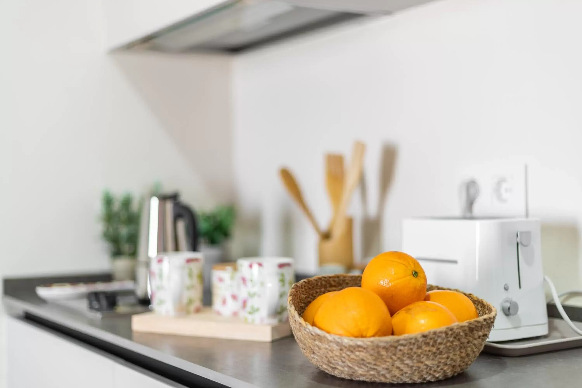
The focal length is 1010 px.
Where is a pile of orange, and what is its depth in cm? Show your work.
Position in the image: (388, 302)
Opposite edges: (306, 309), (467, 297)
Size in the image = √((467 − 306)² + (309 − 297)²) = 161 px
Physical size ≈ 20.8 cm
Distance = focal length × physical size / size in the image = 1010 × 20.8 / 161 = 130.5 cm
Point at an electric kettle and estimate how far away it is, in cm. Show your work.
Position in the image: (162, 235)
Opposite edges: (138, 299), (178, 195)
Size in the image = √((178 − 138)² + (299 − 195)²) = 111 px
Physical size ≈ 21.6 cm
Distance = focal length × physical size / size in the image = 1010 × 21.6 / 111 = 196.5 cm
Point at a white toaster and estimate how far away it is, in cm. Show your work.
Position in the image: (486, 266)
Opposite edges: (407, 218), (547, 314)
Size in the image = √((547 − 407)² + (314 − 218)²) = 170 px
Physical size ≈ 24.4 cm
Distance = focal length × physical size / size in the image = 1010 × 24.4 / 170 = 145.0 cm
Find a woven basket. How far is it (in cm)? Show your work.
Position in the image: (387, 349)
Opposite edges: (291, 327), (478, 353)
Size in the image = √((478 − 291)² + (353 − 327)²) = 189 px
Physical size ≈ 23.4 cm
Distance = focal length × physical size / size in the image = 1010 × 23.4 / 189 = 125.0 cm
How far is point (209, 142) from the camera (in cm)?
236.2
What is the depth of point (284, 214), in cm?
225.7
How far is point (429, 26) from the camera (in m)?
1.820
